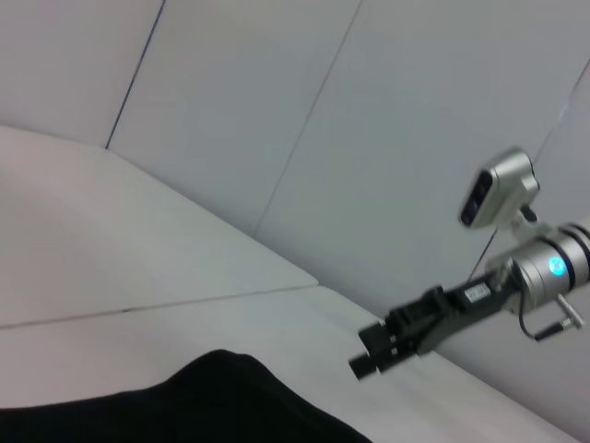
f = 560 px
So how far away from us is point column 61, row 17 in this picture? I need it in meters.
=> About 0.933 metres
How far do you reckon point column 61, row 17 is from point column 93, row 30? I need it in meters.
=> About 0.062 metres
What's the 3D distance point column 561, row 147 to point column 80, row 367? I need it in meters.
=> About 0.707 metres
How far is point column 126, row 149 from where the picture was taken? I need it in meters.
=> About 1.109 metres
Range to point column 80, row 367? I need it in meters.
=> About 0.421 metres
